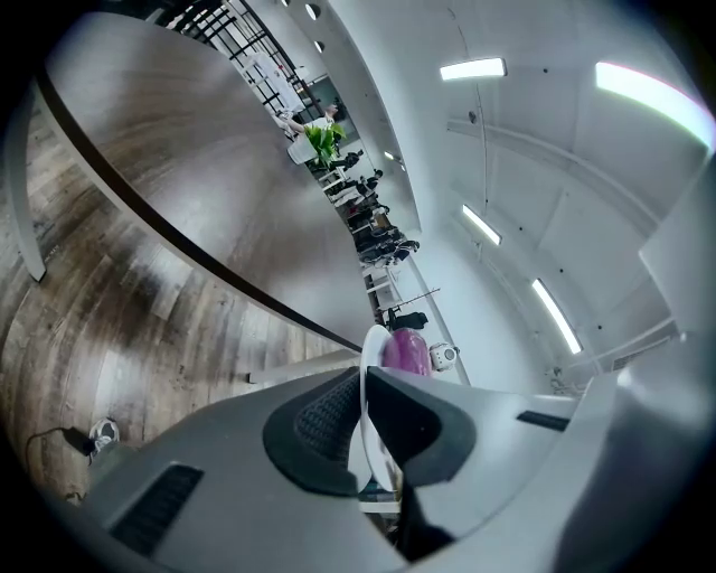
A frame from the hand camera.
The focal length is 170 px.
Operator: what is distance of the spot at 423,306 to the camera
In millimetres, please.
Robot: Around 4102 mm
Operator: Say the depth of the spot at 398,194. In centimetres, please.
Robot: Around 595.8 cm
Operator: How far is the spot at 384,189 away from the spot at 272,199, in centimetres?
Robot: Around 717.3 cm
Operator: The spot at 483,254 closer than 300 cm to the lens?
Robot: No
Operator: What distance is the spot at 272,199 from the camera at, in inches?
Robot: Around 13.1 in
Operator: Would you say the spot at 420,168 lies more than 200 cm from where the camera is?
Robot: Yes
